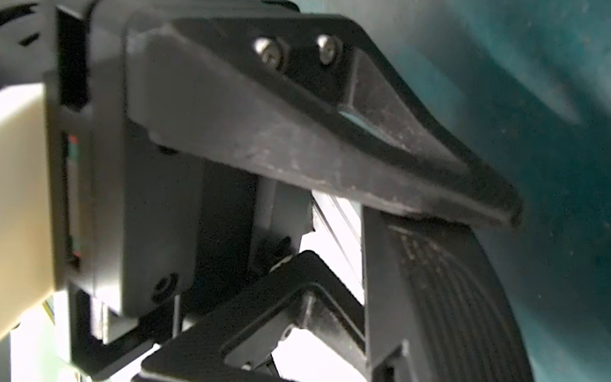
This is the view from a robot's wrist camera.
- Estimate the real-world distance between the point at [36, 25] and the black mouse at [451, 329].
(1) 26.8 cm (2) 14.2 cm
- 2
- How much distance separates the camera from the point at [371, 284]?
(1) 3.5 cm (2) 8.7 cm (3) 5.5 cm
- 2
- Could you figure out which of the point at [36, 25] and the point at [186, 51] is farther away?
(1) the point at [186, 51] (2) the point at [36, 25]
- 2
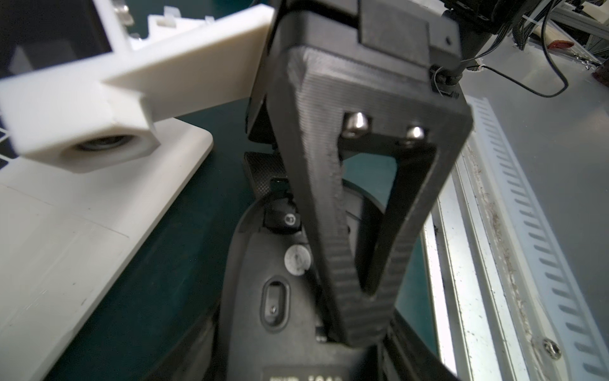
- Estimate the real-world distance between the black mouse at [256, 264] and the point at [79, 351].
(1) 17.8 cm (2) 9.8 cm
- 2
- How much distance separates the camera from the black mouse at [256, 264]?
(1) 14.4 cm (2) 7.1 cm (3) 3.5 cm
- 2
- Could you figure out which of the point at [319, 367] and the point at [79, 351] is farther away?
(1) the point at [319, 367] (2) the point at [79, 351]
- 2
